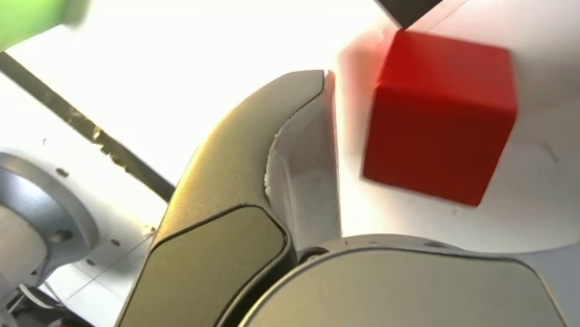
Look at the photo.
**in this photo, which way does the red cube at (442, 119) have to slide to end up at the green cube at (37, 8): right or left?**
left

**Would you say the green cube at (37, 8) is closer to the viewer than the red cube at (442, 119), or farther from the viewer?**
farther

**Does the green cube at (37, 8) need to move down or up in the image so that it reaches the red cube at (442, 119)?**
down

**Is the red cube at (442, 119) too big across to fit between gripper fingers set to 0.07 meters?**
no

